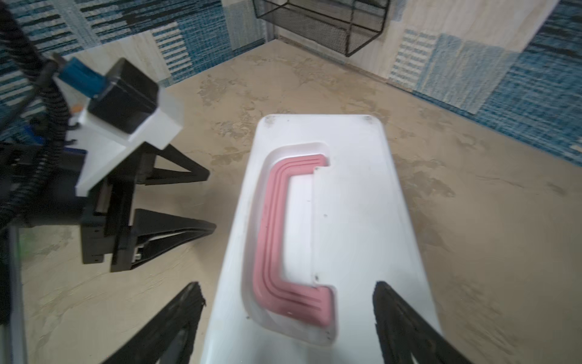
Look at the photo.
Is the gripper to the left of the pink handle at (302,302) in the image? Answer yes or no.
Yes.
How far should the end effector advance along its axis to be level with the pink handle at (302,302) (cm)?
2 centimetres.
